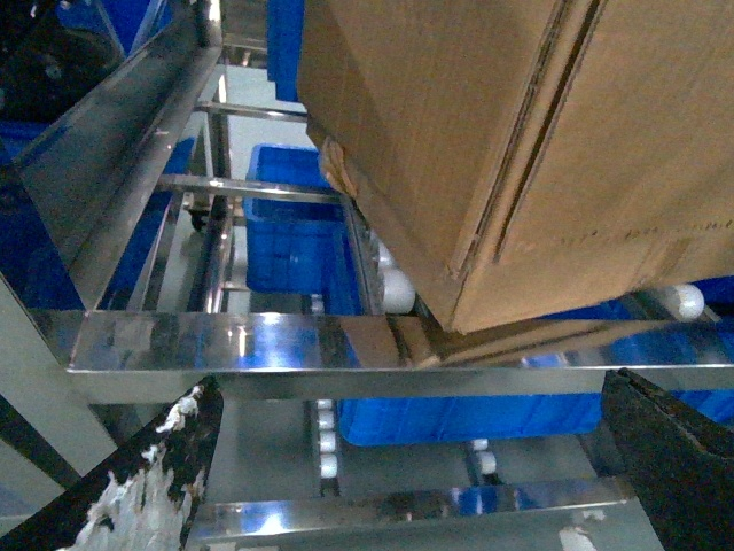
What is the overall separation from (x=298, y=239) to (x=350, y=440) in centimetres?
35.2

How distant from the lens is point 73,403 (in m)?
0.238

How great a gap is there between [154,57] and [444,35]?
1.426 ft

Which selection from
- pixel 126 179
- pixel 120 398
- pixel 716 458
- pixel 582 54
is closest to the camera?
pixel 716 458

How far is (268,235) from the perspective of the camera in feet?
2.583

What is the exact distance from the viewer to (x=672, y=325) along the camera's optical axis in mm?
337

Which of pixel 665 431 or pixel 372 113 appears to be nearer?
pixel 665 431

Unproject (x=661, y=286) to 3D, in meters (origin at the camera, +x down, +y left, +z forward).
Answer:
(-0.001, -0.202, 0.330)

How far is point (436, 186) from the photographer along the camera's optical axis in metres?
0.246

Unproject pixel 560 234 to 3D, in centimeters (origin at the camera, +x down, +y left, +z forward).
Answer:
(-2.7, -9.4, 24.1)

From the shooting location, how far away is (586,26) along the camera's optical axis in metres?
0.167

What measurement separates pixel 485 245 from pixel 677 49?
0.110 meters

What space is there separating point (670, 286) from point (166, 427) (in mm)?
373

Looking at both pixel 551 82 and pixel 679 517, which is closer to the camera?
pixel 679 517

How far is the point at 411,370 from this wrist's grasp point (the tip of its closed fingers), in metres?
0.158

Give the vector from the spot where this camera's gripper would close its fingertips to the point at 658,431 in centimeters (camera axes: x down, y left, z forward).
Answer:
(0.4, -4.2, -1.7)

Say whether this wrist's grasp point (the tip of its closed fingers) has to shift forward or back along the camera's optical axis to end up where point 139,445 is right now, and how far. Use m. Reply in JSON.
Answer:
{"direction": "back", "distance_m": 0.026}

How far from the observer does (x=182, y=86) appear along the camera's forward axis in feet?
1.994

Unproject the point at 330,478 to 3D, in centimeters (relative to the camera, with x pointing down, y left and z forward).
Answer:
(25.7, 6.4, 62.2)

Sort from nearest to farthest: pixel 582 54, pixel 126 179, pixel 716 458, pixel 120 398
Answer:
1. pixel 716 458
2. pixel 582 54
3. pixel 120 398
4. pixel 126 179

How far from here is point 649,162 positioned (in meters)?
0.230

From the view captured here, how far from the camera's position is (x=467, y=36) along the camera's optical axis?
204 millimetres

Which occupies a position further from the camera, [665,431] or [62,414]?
[62,414]

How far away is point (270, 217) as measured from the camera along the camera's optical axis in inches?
28.88

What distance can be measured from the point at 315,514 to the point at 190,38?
71.7 cm

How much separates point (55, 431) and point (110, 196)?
7.47 inches

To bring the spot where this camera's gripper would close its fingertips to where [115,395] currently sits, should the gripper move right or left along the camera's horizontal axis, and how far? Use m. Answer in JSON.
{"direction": "left", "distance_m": 0.143}
